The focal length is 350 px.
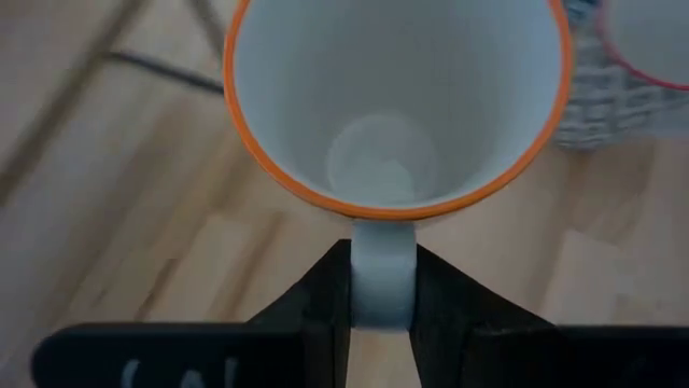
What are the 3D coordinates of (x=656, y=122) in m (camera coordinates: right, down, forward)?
(0.197, -0.048, 0.219)

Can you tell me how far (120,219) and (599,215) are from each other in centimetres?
40.2

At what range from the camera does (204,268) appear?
0.938ft

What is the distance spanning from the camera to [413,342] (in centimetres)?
8.9

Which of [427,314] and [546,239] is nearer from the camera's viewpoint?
[427,314]

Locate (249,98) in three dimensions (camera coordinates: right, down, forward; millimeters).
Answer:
(-26, -26, 91)

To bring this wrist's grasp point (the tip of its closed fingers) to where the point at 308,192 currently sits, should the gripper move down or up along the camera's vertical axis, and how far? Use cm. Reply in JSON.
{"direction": "up", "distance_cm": 2.0}

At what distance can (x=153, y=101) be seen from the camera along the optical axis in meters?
0.335

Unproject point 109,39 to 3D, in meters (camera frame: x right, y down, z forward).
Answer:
(-0.248, -0.165, 0.360)

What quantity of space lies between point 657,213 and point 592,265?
0.227 feet

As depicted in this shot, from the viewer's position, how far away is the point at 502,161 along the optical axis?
8.3 centimetres

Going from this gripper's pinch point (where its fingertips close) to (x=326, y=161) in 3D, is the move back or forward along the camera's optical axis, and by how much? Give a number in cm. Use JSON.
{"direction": "forward", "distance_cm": 2.2}

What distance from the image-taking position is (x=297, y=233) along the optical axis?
289mm

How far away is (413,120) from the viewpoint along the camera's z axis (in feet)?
0.433

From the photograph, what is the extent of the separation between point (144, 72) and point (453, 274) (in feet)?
1.235

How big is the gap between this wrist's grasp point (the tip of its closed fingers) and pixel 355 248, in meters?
0.021

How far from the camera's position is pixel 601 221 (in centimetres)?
27.4

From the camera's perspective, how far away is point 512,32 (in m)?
0.092

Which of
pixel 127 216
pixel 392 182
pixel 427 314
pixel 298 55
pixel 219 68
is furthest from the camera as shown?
pixel 219 68

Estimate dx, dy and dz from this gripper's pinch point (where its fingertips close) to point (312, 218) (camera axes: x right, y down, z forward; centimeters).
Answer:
(-3.9, -0.1, 18.3)

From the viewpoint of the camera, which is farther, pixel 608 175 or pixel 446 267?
pixel 608 175

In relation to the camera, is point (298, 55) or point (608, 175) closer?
point (298, 55)

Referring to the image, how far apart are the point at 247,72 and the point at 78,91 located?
1.166 ft

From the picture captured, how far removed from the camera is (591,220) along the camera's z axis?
27.5 cm

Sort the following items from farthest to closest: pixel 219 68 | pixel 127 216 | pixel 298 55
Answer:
pixel 219 68 → pixel 127 216 → pixel 298 55

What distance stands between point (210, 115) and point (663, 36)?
328 millimetres

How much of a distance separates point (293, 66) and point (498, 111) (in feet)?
0.207
